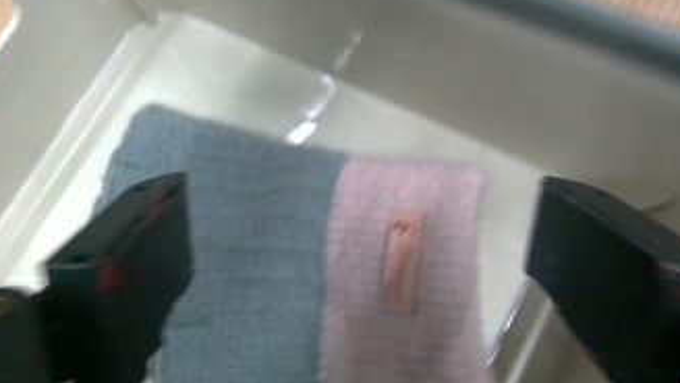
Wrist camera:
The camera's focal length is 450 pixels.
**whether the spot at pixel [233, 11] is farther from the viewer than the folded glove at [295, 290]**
Yep

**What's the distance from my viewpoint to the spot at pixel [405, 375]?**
13.8 cm

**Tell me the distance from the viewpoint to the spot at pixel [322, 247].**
15.6 cm

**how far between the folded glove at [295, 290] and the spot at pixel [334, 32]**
10.1 cm

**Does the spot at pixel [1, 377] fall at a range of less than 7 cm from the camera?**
Yep

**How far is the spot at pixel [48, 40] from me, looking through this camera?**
19.2 cm

